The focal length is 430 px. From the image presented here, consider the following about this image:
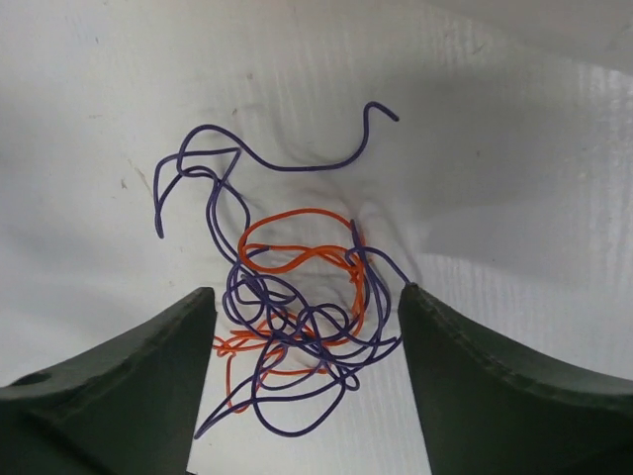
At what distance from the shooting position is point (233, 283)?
0.728ft

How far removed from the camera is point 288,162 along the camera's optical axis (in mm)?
181

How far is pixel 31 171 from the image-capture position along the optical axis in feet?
0.839

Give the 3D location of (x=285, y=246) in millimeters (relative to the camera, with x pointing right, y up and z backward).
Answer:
(-15, -4, -198)

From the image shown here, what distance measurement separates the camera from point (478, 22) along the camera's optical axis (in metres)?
0.133

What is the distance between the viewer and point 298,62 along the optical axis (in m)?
0.162

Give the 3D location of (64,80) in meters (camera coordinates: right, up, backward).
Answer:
(-0.128, 0.080, -0.214)

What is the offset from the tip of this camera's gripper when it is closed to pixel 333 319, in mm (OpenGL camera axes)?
(11, -20, -56)

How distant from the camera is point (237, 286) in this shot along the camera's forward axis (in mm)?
222

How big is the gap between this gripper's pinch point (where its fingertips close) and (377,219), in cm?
4.6

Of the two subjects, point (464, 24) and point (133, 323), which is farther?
point (133, 323)

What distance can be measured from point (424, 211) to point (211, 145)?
0.099 meters

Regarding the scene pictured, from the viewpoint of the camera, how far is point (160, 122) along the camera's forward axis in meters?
0.200

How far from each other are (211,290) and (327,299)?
0.075 meters

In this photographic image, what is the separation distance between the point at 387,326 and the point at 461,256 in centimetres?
4.9

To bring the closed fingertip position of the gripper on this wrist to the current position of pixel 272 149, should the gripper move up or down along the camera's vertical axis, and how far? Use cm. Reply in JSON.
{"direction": "up", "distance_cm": 5.6}

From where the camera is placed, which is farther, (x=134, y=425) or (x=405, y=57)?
(x=405, y=57)

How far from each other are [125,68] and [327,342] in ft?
0.530

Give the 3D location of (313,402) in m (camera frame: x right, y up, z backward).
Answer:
(-0.002, -0.091, -0.236)

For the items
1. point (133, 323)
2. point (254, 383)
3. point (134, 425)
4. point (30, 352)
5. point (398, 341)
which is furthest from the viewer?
point (30, 352)

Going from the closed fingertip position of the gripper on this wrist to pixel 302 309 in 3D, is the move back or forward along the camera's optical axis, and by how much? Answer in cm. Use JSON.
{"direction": "forward", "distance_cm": 6.1}

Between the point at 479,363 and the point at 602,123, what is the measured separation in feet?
0.317

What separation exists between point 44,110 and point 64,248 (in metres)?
0.090

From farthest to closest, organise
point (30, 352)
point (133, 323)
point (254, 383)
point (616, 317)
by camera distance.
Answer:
point (30, 352), point (133, 323), point (254, 383), point (616, 317)

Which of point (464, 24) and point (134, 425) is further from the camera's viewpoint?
point (464, 24)

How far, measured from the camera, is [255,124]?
18.0 cm

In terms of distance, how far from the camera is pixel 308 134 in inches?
6.77
